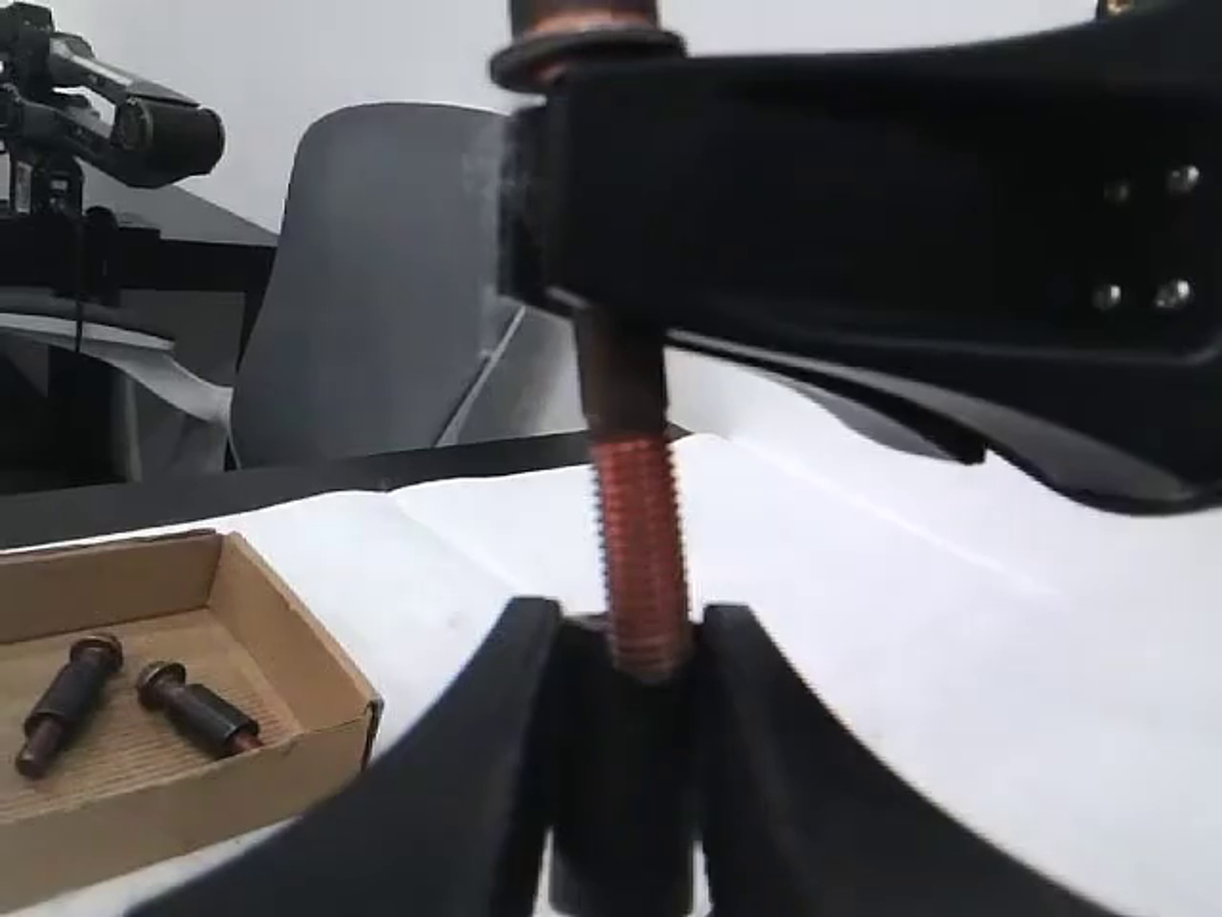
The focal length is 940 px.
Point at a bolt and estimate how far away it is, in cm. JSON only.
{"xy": [65, 705], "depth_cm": 35.9}
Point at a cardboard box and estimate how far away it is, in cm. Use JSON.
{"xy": [134, 801], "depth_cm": 30.1}
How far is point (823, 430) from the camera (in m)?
0.860
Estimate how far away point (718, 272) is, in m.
0.088
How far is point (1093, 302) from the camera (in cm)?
9.8
